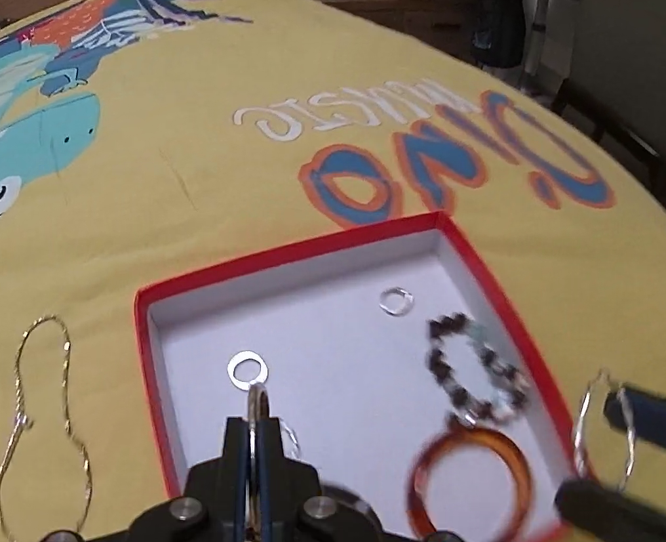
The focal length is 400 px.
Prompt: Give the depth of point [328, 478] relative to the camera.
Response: Depth: 18.8 cm.

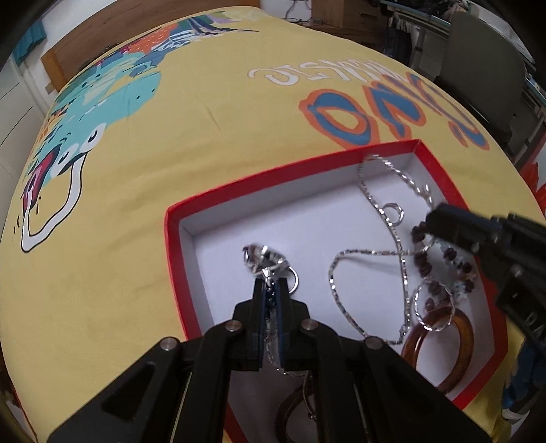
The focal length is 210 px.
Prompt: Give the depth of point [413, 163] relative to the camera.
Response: Depth: 14.8 cm.

